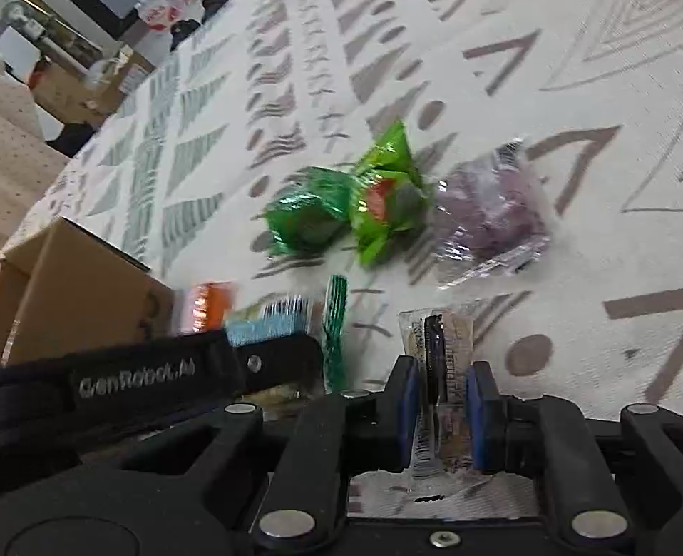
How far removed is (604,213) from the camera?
176 mm

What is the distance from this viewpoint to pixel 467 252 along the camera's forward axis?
197 millimetres

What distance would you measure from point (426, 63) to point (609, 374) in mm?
207

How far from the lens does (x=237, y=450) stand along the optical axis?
0.08m

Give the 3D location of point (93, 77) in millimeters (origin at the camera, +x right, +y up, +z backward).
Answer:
(-1613, 1193, -2917)

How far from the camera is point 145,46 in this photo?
251.5 cm

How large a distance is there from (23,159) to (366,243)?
1.07 metres

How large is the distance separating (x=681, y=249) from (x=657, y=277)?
13mm

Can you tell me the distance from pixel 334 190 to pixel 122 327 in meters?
0.16

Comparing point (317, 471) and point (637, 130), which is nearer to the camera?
point (317, 471)

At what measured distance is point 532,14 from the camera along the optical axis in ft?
0.80

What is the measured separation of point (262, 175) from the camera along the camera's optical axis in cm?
34.5

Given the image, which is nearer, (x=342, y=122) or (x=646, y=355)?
(x=646, y=355)

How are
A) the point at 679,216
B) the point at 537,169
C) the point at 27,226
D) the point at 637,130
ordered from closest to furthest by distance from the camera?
1. the point at 679,216
2. the point at 637,130
3. the point at 537,169
4. the point at 27,226

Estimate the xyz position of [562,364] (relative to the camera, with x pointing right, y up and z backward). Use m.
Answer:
(0.073, -0.030, -0.167)

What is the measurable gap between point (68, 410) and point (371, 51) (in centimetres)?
29.1

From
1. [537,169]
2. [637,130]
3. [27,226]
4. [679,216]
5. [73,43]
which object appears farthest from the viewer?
[73,43]

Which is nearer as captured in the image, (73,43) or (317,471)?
(317,471)

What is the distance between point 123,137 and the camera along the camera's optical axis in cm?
61.6

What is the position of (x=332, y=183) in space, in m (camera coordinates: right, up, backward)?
(-0.005, 0.047, -0.263)

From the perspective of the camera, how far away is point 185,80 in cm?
54.8

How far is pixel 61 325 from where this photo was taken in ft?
0.91

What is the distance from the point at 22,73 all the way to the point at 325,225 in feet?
10.25
